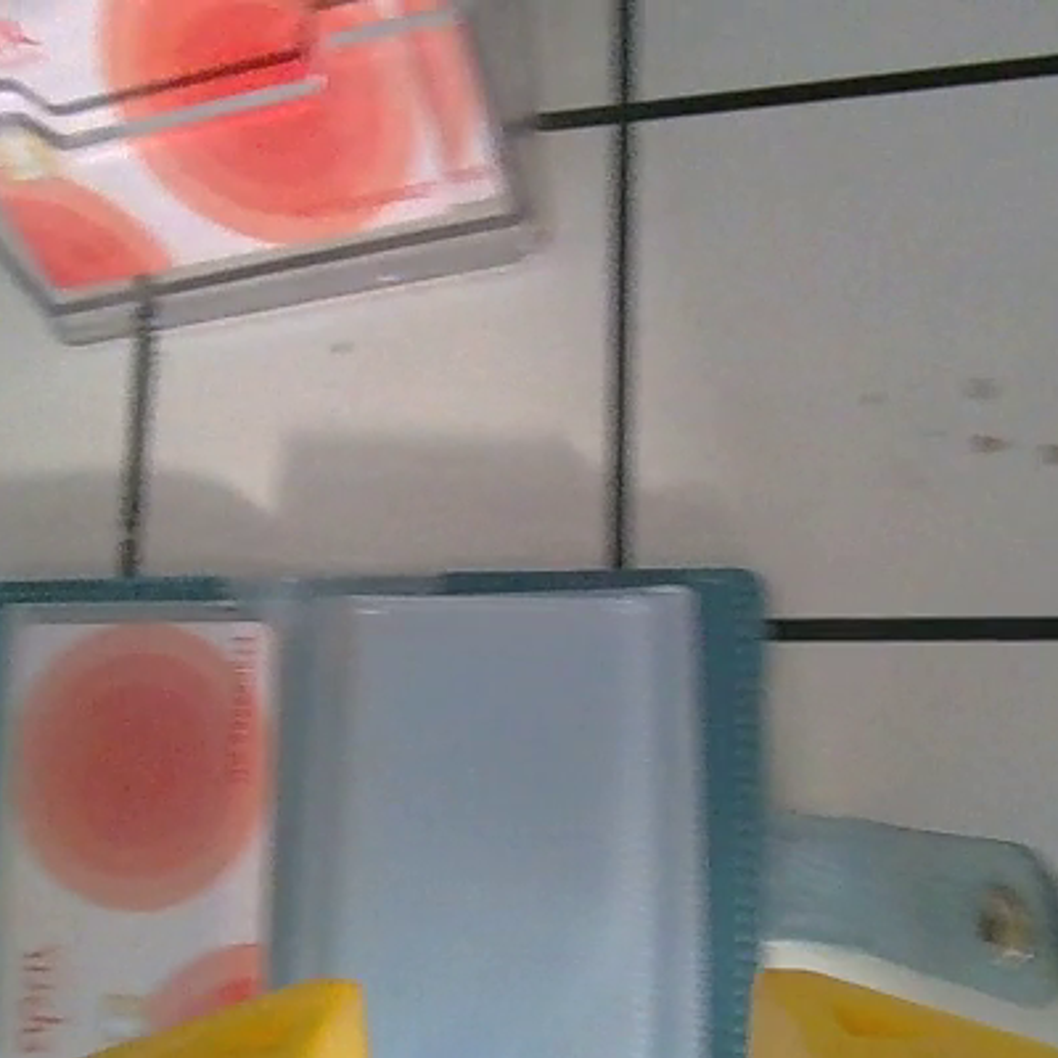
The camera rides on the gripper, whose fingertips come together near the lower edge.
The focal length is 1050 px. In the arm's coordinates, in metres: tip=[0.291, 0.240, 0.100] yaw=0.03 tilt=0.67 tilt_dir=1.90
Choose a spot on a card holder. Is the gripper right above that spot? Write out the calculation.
Card holder: at (506, 876)
Spot straight below the gripper: (667, 935)
Error right in the image ~ -0.028 m
Error up in the image ~ 0.010 m
Image right, in the arm's axes = (cos(yaw), sin(yaw)) = (cos(0.03), sin(0.03)) = (1.000, 0.030)
Image up, in the arm's axes = (-sin(yaw), cos(yaw)) = (-0.030, 1.000)
Move = error right * image right + error up * image up = -0.028 * (1.000, 0.030) + 0.010 * (-0.030, 1.000) = (-0.028, 0.009) m
Target = tip + move = (0.291, 0.240) + (-0.028, 0.009) = (0.263, 0.249) m
Length of the move = sqrt((-0.028)**2 + 0.009**2) = 0.029 m
Lined up (within 0.02 m)? 0.029 >= 0.02, so no
